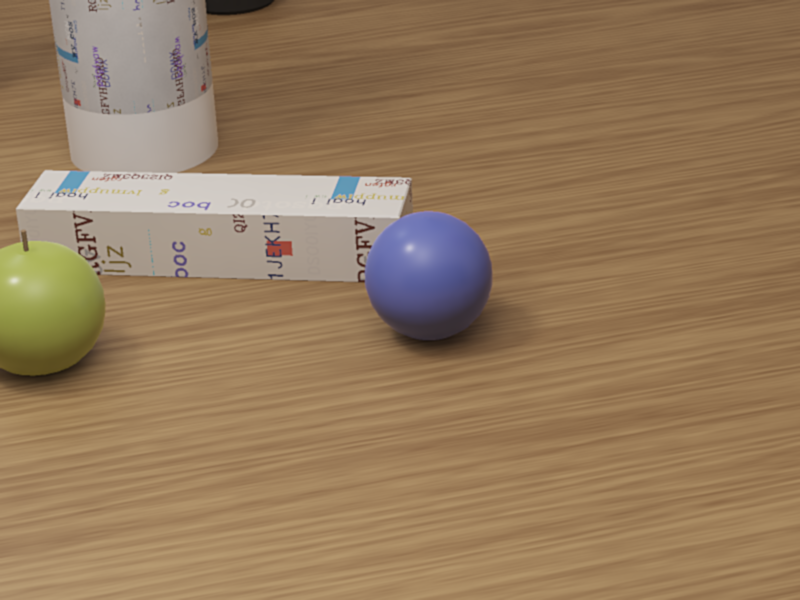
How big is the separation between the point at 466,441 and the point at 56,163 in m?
0.394

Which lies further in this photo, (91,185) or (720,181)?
(720,181)

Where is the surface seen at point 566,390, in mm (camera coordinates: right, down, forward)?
(75, 41, 819)

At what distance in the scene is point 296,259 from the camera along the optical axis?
0.918 m

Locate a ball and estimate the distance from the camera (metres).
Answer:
(428,275), 0.828 metres

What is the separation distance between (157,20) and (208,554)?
389mm

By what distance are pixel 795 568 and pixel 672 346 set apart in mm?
176

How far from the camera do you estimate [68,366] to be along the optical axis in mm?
842

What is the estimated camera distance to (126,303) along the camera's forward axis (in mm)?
910

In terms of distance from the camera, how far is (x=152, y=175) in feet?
3.134

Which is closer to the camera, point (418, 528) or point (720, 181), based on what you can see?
point (418, 528)

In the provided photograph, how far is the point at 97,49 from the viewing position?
3.315 ft

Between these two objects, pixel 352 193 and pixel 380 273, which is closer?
pixel 380 273

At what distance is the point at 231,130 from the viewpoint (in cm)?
110.4

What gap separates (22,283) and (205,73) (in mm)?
270

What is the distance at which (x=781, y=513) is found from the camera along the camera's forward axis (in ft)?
2.390

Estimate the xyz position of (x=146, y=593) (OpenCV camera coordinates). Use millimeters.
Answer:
(-98, 113, 699)

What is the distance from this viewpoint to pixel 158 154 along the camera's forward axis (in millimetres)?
1041
